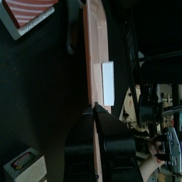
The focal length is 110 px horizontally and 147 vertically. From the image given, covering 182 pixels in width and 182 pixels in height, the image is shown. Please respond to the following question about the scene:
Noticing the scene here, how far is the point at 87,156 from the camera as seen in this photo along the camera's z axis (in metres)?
0.07

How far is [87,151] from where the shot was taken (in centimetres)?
7.0
